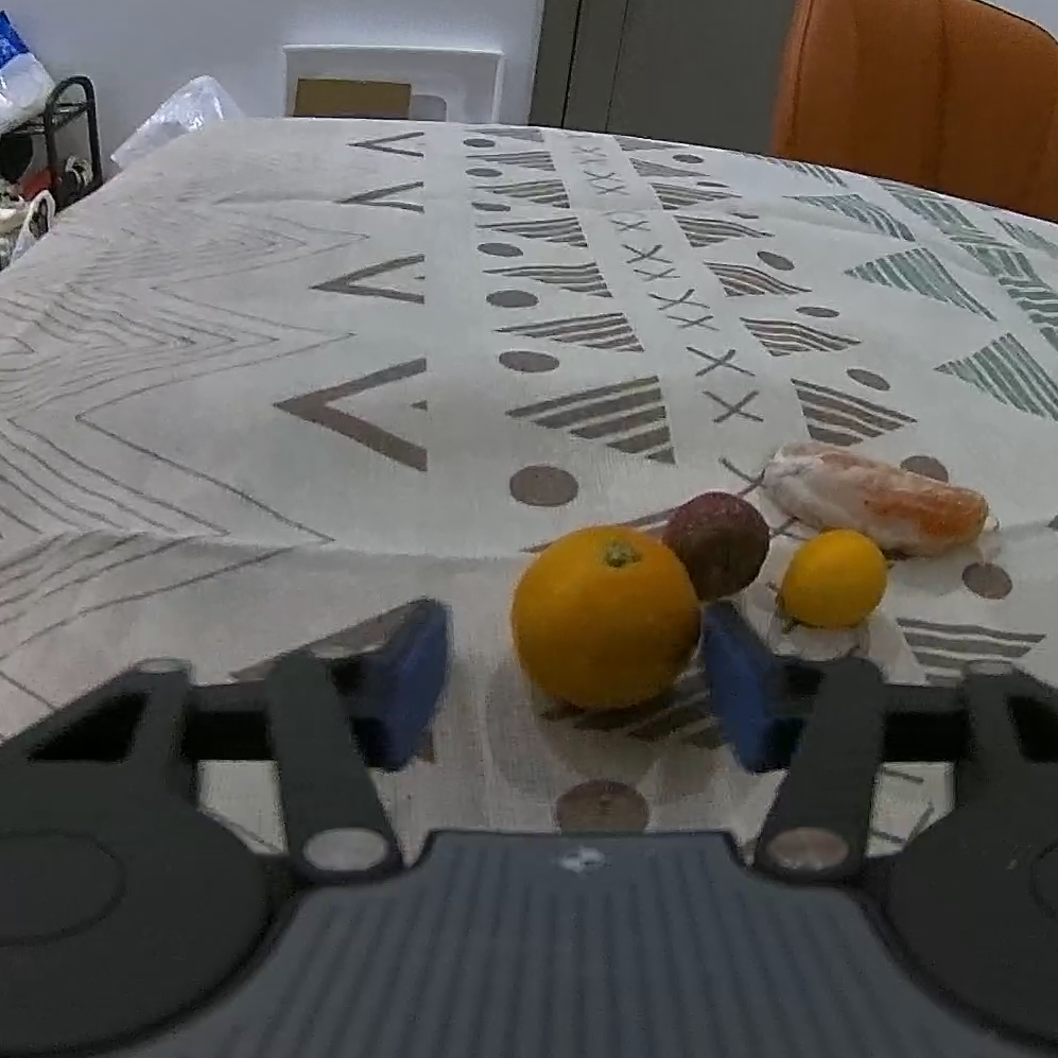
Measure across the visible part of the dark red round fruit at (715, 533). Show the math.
Actual span ≈ 2.5 cm
Opposite edges: (694, 499), (748, 585)
Span in the image = √((748 - 694)² + (585 - 499)²) = 102 px
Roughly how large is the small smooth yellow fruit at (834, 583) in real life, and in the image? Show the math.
Actual span ≈ 2.4 cm
Opposite edges: (820, 627), (851, 531)
Span in the image = √((851 - 820)² + (627 - 531)²) = 101 px
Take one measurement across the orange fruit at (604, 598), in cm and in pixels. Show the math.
Actual span ≈ 3.6 cm
Opposite edges: (601, 528), (609, 708)
Span in the image = √((609 - 601)² + (708 - 528)²) = 180 px
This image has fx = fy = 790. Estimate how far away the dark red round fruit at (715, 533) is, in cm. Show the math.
Distance from the camera = focal length × actual span / span in the image = 790 × 2.5 / 102 = 19.4 cm
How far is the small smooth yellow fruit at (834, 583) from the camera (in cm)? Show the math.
Distance from the camera = focal length × actual span / span in the image = 790 × 2.4 / 101 = 18.8 cm
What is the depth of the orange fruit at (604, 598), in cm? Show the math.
Distance from the camera = focal length × actual span / span in the image = 790 × 3.6 / 180 = 15.8 cm
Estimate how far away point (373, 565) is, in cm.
18.0
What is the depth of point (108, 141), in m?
1.480
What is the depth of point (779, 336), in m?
0.286
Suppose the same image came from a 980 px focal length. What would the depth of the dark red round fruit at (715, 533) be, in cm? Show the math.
Distance from the camera = focal length × actual span / span in the image = 980 × 2.5 / 102 = 24.0 cm
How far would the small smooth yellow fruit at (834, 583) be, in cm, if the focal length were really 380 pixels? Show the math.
Distance from the camera = focal length × actual span / span in the image = 380 × 2.4 / 101 = 9.0 cm
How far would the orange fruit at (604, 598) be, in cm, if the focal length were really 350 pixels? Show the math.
Distance from the camera = focal length × actual span / span in the image = 350 × 3.6 / 180 = 7.0 cm
